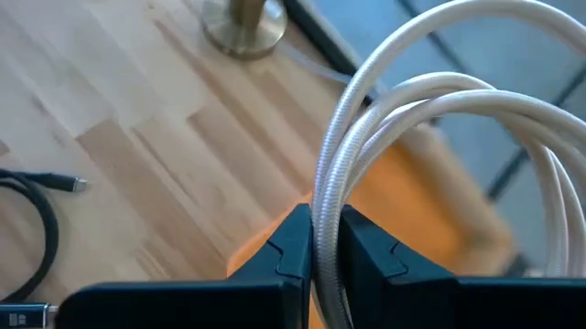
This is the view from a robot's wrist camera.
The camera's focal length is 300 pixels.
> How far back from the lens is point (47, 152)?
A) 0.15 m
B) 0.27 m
B) 0.27 m
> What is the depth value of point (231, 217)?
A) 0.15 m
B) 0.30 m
B) 0.30 m
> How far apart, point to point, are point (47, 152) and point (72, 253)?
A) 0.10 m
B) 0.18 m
A) 0.10 m
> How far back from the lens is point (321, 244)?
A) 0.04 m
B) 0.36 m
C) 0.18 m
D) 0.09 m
D) 0.09 m
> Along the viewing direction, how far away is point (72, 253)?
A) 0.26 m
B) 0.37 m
A) 0.26 m
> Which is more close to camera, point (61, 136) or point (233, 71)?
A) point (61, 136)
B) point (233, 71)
A) point (61, 136)
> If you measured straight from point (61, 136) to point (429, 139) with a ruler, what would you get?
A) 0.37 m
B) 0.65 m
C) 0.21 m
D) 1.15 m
A) 0.37 m
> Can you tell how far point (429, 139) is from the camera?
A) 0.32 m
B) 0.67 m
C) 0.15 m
A) 0.32 m
